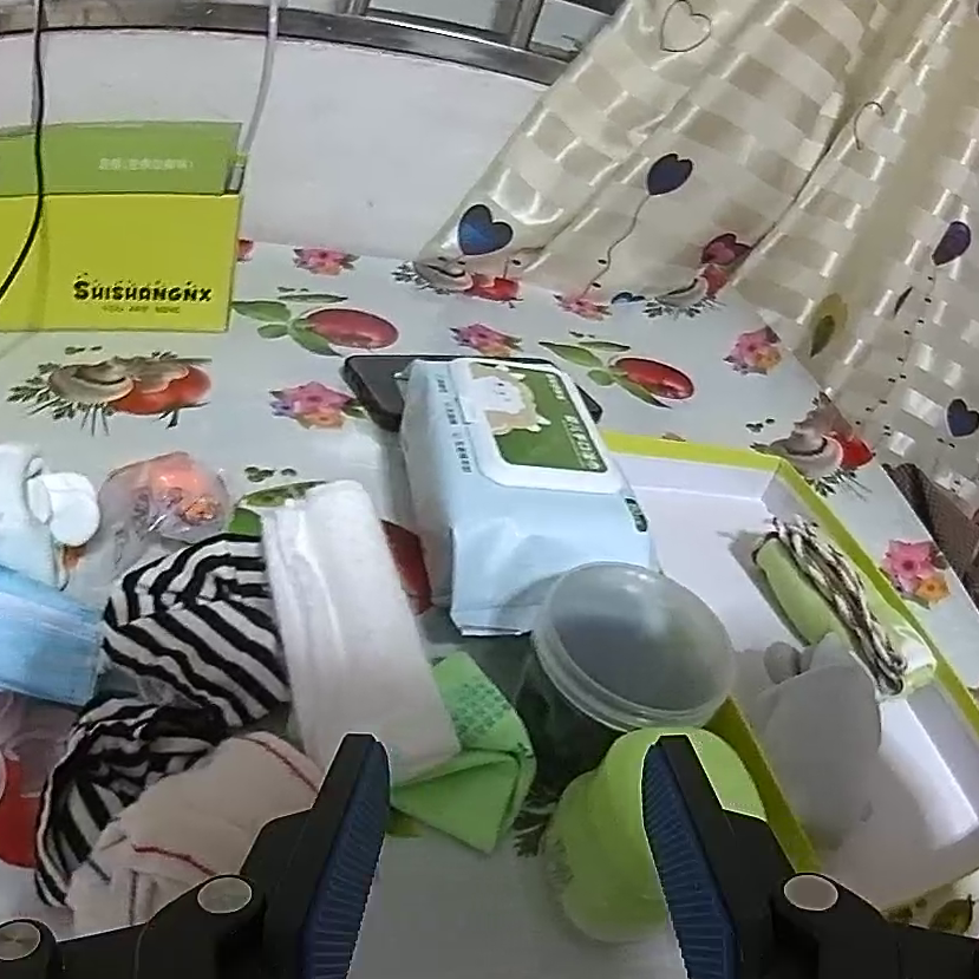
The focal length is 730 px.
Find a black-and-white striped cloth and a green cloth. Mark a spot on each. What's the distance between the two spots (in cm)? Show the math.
Black-and-white striped cloth: pixel (189, 627), depth: about 22.2 cm
Green cloth: pixel (470, 798), depth: about 23.2 cm
Difference in the image plane: about 10.8 cm
Depth difference = 23.2 - 22.2 = 1.0 cm
Total distance = sqrt(difference in the image plane^2 + depth difference^2) = sqrt(10.8^2 + 1.0^2) = 10.8 cm
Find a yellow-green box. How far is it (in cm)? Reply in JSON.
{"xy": [110, 260], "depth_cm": 37.6}
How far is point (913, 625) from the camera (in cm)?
34.0
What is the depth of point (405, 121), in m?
0.524
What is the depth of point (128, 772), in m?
0.186
